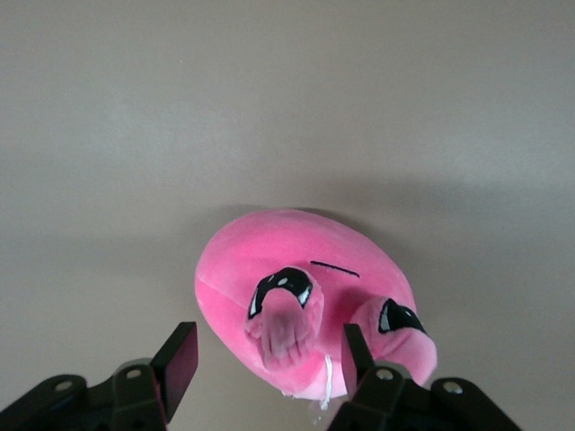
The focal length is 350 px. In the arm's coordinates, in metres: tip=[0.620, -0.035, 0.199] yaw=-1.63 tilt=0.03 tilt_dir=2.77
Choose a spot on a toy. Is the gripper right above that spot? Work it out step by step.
Toy: pixel (296, 260)
Going straight down, the gripper lands at: (273, 318)
Offset right in the picture ≈ 0.015 m
Offset up in the picture ≈ 0.025 m
Picture right, in the arm's axes = (cos(yaw), sin(yaw)) = (cos(-1.63), sin(-1.63)) = (-0.059, -0.998)
Picture up, in the arm's axes = (-sin(yaw), cos(yaw)) = (0.998, -0.059)
Move = offset right · picture right + offset up · picture up = 0.015 · (-0.059, -0.998) + 0.025 · (0.998, -0.059) = (0.024, -0.016) m
Goal = tip + move = (0.620, -0.035) + (0.024, -0.016) = (0.644, -0.051) m
Length of the move = √(0.024² + (-0.016)²) = 0.029 m
Lined up (within 0.02 m)? 0.029 ≥ 0.02, so no
